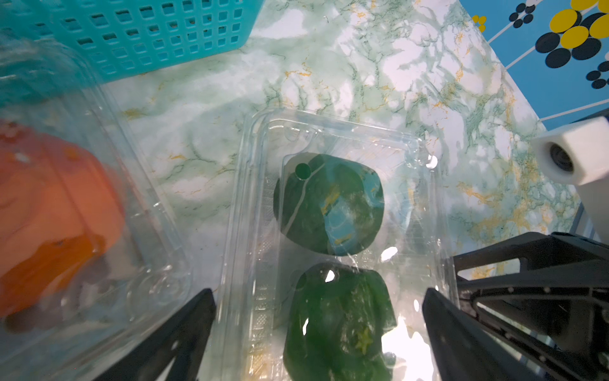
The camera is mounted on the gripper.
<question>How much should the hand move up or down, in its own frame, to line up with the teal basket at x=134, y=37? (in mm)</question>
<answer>up: 101 millimeters</answer>
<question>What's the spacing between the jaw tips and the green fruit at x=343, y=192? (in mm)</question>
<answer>approx. 57 millimeters</answer>
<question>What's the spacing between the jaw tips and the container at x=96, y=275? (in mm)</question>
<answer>approx. 134 millimeters</answer>
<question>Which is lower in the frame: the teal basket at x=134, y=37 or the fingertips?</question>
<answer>the fingertips</answer>
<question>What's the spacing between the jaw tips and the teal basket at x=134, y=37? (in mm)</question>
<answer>approx. 168 millimeters</answer>
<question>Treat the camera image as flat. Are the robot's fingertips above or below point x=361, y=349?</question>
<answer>above</answer>
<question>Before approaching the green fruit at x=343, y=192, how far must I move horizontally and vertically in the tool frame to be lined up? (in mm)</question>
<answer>right: 17 millimeters / up: 23 millimeters</answer>
